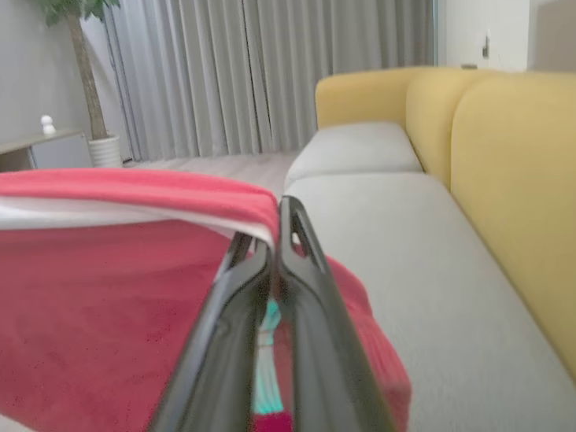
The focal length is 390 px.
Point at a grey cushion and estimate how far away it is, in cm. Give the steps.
Position in the image: (360, 147)
Opposite edges: (297, 157), (411, 144)
Apparent size = sqrt((411 - 297)^2 + (157 - 144)^2) = 115 px
True size: about 53.7 cm
Distance = focal length * true size / apparent size = 390 * 53.7 / 115 = 182.1 cm
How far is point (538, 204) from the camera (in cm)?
66.7
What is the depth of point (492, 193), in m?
0.913
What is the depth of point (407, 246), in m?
0.848
